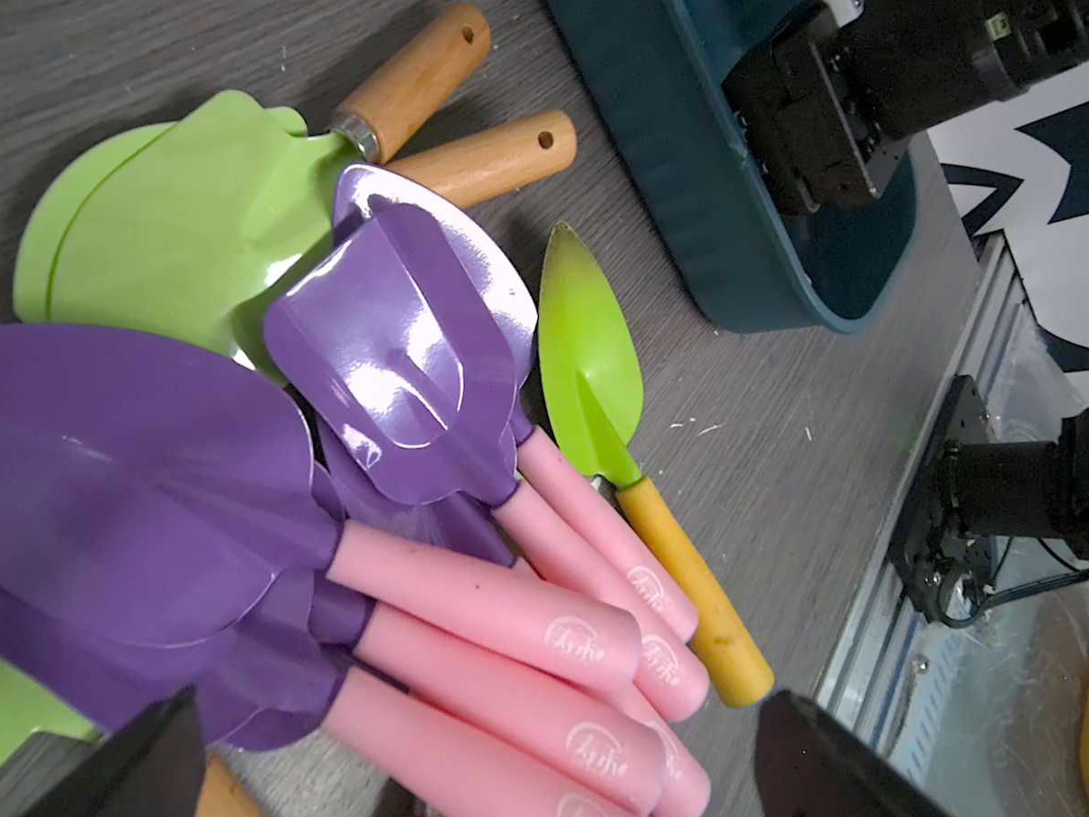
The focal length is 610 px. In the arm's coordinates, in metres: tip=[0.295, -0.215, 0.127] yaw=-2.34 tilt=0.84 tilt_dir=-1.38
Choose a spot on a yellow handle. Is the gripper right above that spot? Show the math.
Yellow handle: pixel (521, 151)
Where the gripper would land: (296, 641)
Offset right in the image ≈ 0.072 m
Offset up in the image ≈ 0.154 m
Image right, in the arm's axes = (cos(yaw), sin(yaw)) = (cos(-2.34), sin(-2.34)) = (-0.696, -0.718)
Image up, in the arm's axes = (-sin(yaw), cos(yaw)) = (0.718, -0.696)
Move = offset right · image right + offset up · image up = 0.072 · (-0.696, -0.718) + 0.154 · (0.718, -0.696) = (0.060, -0.159) m
Target = tip + move = (0.295, -0.215) + (0.060, -0.159) = (0.355, -0.374) m
Distance to move = √(0.060² + (-0.159)²) = 0.170 m
Lined up (within 0.02 m)? 0.170 ≥ 0.02, so no
